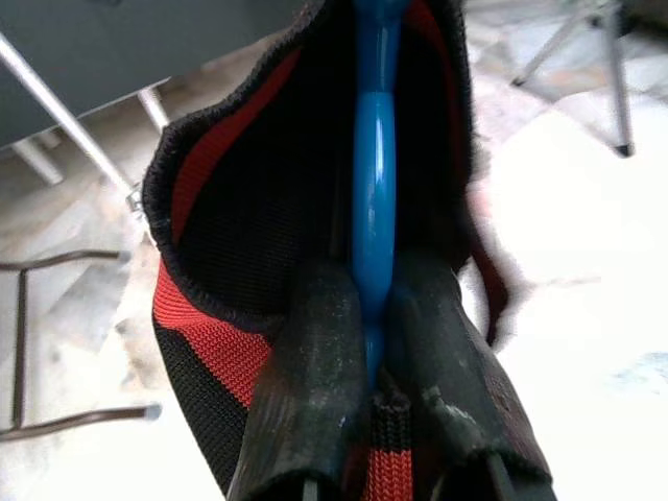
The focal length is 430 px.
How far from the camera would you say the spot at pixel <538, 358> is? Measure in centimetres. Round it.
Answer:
75cm
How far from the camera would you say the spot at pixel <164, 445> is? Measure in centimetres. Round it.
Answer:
78cm
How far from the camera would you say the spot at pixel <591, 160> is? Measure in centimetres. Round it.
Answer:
100cm
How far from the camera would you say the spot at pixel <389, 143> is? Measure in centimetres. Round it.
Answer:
8cm
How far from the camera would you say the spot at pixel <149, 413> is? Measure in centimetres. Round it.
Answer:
81cm
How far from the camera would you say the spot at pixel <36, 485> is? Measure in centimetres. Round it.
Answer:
78cm
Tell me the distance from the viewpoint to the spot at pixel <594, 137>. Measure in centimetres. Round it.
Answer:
104cm
